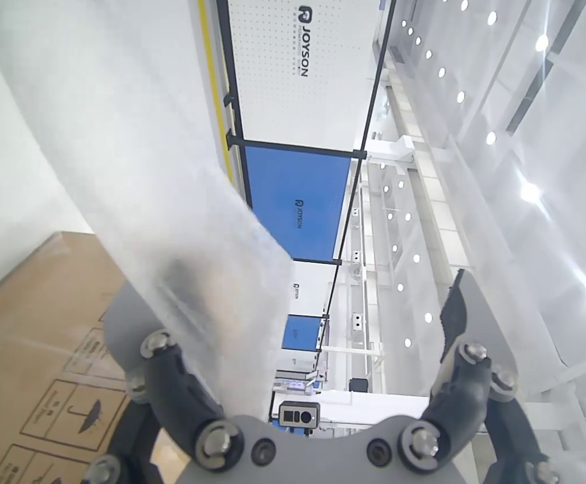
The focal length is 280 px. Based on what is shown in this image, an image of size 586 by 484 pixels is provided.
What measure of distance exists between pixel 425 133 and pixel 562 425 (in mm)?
7004

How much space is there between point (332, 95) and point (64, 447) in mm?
2239

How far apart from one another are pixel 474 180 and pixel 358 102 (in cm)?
528.2

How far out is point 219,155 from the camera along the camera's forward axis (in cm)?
216.7

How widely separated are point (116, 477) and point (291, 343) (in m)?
4.796

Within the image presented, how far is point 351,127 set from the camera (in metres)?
2.139

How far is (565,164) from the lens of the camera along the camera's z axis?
385.3 cm

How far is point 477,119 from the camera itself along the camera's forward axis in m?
5.886

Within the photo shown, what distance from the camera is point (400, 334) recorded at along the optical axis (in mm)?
6678

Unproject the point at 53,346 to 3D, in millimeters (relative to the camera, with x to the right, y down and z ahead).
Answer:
(-159, 69, 184)

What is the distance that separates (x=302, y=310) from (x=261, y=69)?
2988 mm

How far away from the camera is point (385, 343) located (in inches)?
267.56

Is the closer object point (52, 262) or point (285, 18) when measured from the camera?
point (52, 262)

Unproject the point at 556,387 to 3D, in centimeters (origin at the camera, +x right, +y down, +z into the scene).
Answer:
(412.2, 228.3, 356.2)

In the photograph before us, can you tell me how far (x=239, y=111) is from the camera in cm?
219.3

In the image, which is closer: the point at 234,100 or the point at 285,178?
the point at 234,100

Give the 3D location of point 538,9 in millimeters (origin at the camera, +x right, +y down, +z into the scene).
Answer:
(4099, -3993, 4025)

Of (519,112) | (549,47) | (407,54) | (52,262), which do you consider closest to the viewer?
(52,262)

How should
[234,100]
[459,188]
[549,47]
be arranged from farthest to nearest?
1. [459,188]
2. [549,47]
3. [234,100]

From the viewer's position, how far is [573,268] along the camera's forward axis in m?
3.641

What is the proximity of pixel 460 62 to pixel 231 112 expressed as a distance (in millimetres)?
7105

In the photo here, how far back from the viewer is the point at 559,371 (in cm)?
352.4

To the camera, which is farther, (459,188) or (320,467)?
(459,188)
